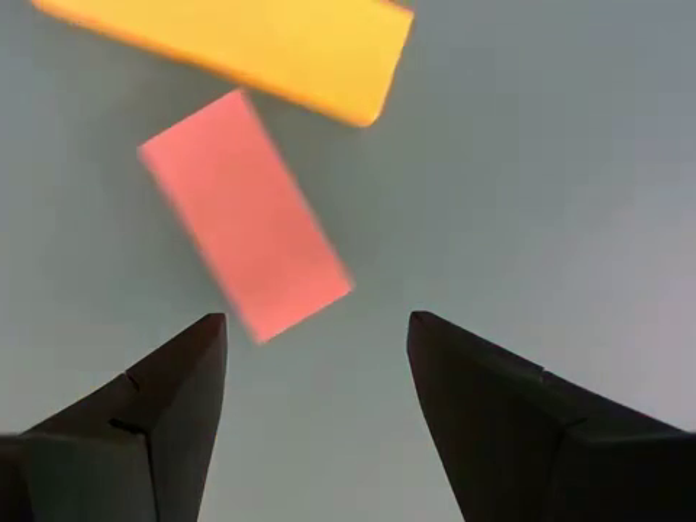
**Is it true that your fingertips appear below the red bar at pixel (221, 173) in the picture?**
Yes.

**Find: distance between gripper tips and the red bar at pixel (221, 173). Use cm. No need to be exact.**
5 cm, roughly.

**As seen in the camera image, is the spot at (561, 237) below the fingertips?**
No.

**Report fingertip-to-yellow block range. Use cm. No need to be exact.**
7 cm, roughly.

